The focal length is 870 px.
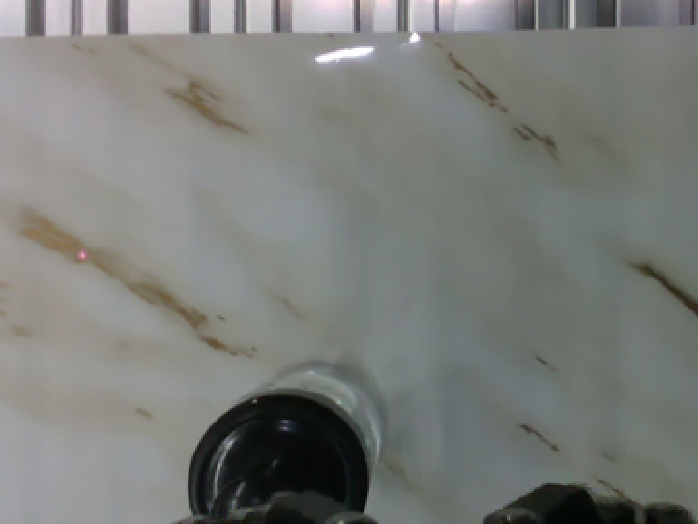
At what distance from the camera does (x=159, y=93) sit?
0.43 metres

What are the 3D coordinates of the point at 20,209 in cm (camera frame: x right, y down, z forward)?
(-15.4, -2.5, 43.6)

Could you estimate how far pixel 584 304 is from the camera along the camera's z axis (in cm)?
40.9

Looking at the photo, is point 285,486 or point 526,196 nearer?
point 285,486

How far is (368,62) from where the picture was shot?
1.379ft

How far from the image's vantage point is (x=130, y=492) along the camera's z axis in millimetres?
429

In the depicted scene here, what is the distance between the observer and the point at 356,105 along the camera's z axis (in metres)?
0.42

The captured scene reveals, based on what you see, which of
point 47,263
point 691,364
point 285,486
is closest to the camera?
point 285,486

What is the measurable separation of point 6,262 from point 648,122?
313mm

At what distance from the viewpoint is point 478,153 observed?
1.360 ft

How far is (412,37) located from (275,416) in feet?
0.66

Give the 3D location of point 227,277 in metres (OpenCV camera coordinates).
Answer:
(-0.058, 0.007, 0.426)

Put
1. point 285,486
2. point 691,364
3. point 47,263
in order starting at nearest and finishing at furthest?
point 285,486 < point 691,364 < point 47,263

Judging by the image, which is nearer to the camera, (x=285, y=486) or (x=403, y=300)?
(x=285, y=486)

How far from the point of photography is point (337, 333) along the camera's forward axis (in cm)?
42.1

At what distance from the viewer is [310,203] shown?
0.42 m

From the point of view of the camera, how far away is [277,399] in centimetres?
31.8

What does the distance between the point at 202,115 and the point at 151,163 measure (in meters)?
0.03

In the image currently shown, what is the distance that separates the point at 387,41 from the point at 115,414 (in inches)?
8.66

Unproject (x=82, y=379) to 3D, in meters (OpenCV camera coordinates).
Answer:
(-0.125, 0.056, 0.432)

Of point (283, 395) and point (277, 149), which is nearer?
point (283, 395)

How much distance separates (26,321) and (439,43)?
23.7cm

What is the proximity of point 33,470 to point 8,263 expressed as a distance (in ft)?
0.32
